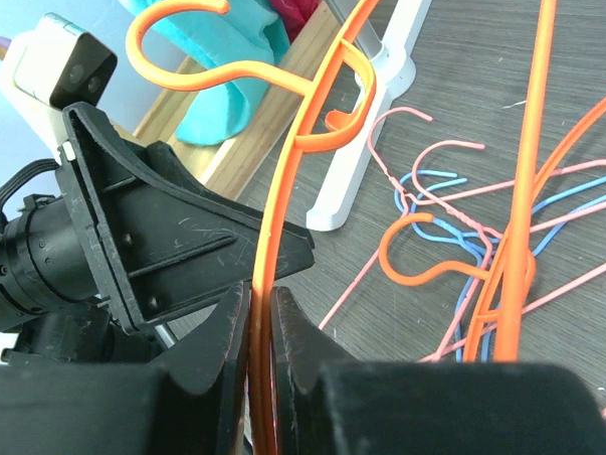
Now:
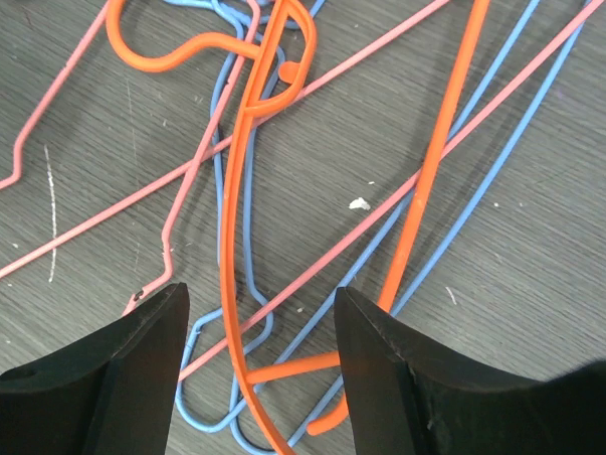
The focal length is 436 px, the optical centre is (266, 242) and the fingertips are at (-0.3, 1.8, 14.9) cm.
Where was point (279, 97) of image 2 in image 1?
[502, 311]
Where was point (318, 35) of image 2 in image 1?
[543, 264]
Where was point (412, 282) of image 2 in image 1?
out of view
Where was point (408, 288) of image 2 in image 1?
out of view
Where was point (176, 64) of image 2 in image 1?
[428, 280]
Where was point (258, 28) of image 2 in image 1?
[490, 258]
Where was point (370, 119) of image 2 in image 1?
[597, 333]
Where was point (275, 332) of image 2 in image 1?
out of view
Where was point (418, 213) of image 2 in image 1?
out of view
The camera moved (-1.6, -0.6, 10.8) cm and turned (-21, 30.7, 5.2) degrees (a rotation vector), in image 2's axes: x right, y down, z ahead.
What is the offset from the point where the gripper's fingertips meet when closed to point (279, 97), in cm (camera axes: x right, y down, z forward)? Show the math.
In image 1: (502, 311)
Lens distortion: small
Without the rotation = (502, 311) rotated by (21, -30.7, -5.2) degrees = (246, 138)
Disparity in y = 138 - 97 = 41 px
Pixels from centre = 138 - 242 = -104 px
Depth = (focal length * move down - pixels from centre * move ahead) / disparity = (436 * (-0.6) - (-104) * 10.8) / 41 = (-261.6 - (-1123.2)) / 41 = 861.6 / 41 = 21.0 cm
Right of the camera = (x - centre x) * depth / focal length = (279 - 266) * 21.0 / 436 = 0.6 cm
Down from the camera = (y - centre y) * depth / focal length = (97 - 242) * 21.0 / 436 = -7.0 cm
From the fingertips = (right, down, depth) - fingertips = (0.6, -7.0, 21.0) - (-0.3, 1.8, 14.9) = (0.9, -8.8, 6.1) cm
Between the fingers? no
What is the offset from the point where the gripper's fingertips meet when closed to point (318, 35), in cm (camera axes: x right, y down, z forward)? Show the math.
In image 1: (543, 264)
Lens distortion: small
Without the rotation = (543, 264) rotated by (21, -30.7, -5.2) degrees = (278, 93)
Disparity in y = 93 - 35 = 58 px
Pixels from centre = 93 - 242 = -149 px
Depth = (focal length * move down - pixels from centre * move ahead) / disparity = (436 * (-0.6) - (-149) * 10.8) / 58 = (-261.6 - (-1609.2)) / 58 = 1347.6 / 58 = 23.2 cm
Right of the camera = (x - centre x) * depth / focal length = (318 - 266) * 23.2 / 436 = 2.8 cm
Down from the camera = (y - centre y) * depth / focal length = (35 - 242) * 23.2 / 436 = -11.0 cm
From the fingertips = (right, down, depth) - fingertips = (2.8, -11.0, 23.2) - (-0.3, 1.8, 14.9) = (3.1, -12.8, 8.3) cm
Between the fingers? no
